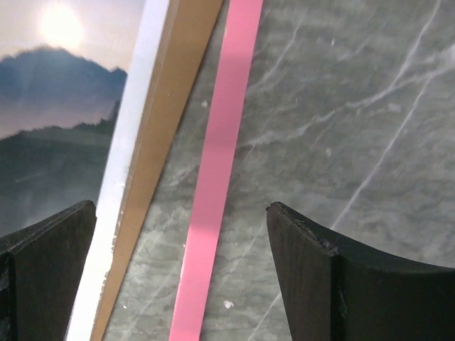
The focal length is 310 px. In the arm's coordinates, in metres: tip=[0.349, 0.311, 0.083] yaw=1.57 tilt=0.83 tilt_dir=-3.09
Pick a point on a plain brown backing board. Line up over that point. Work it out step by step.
Plain brown backing board: at (192, 17)
Going straight down, the gripper lands at: (190, 191)
Offset right in the picture ≈ 0.002 m
Offset up in the picture ≈ 0.119 m
Picture right, in the arm's axes = (cos(yaw), sin(yaw)) = (cos(1.57), sin(1.57)) = (0.001, 1.000)
Picture up, in the arm's axes = (-sin(yaw), cos(yaw)) = (-1.000, 0.001)
Move = offset right × picture right + offset up × picture up = 0.002 × (0.001, 1.000) + 0.119 × (-1.000, 0.001) = (-0.119, 0.002) m
New position = tip + move = (0.349, 0.311) + (-0.119, 0.002) = (0.230, 0.313) m
Length of the move = √((-0.119)² + 0.002²) = 0.119 m
Lined up already (within 0.02 m)? 0.119 ≥ 0.02, so no
